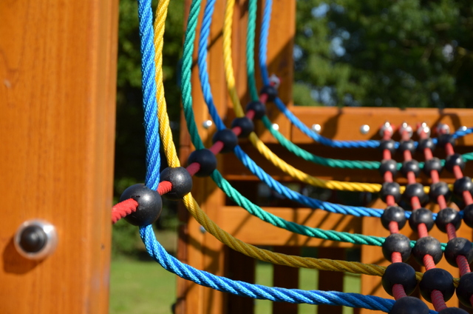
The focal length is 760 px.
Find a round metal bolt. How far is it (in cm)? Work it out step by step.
Position in the image: (35, 239)
Edges: (14, 243), (57, 235)
Size in pixels = sqrt((57 - 14)^2 + (243 - 235)^2) = 44 px
Real size ≈ 3.5 cm
Distance = focal length * real size / size in pixels = 760 * 3.5 / 44 = 60.5 cm
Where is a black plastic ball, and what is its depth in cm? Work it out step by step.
Position in the image: (144, 204)
Edges: (135, 184), (150, 224)
Size in pixels = sqrt((150 - 135)^2 + (224 - 184)^2) = 43 px
Real size ≈ 4.6 cm
Distance = focal length * real size / size in pixels = 760 * 4.6 / 43 = 81.3 cm
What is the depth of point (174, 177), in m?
0.966
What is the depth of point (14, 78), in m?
0.626
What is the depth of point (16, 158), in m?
0.623
